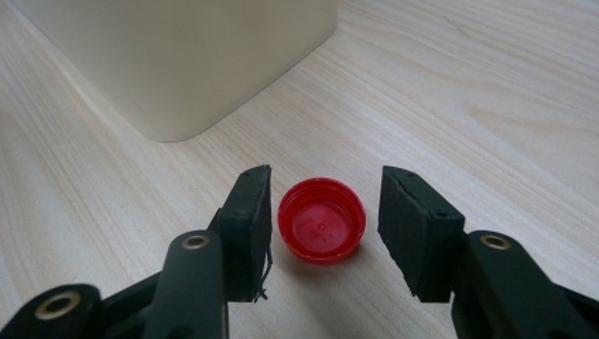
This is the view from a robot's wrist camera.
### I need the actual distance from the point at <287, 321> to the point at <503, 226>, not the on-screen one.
roughly 9.1 centimeters

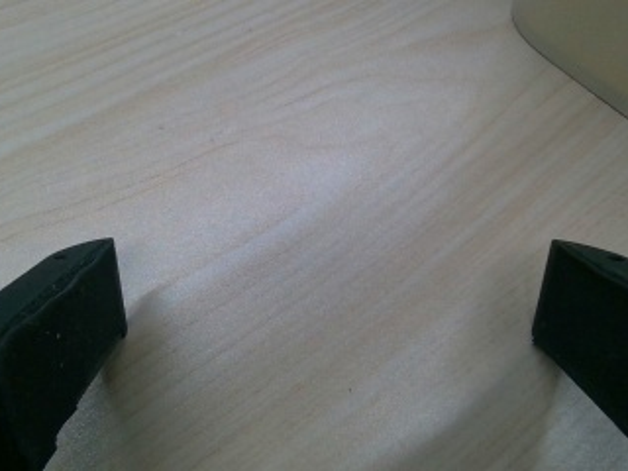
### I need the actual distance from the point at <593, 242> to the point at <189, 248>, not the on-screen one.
roughly 10.3 centimeters

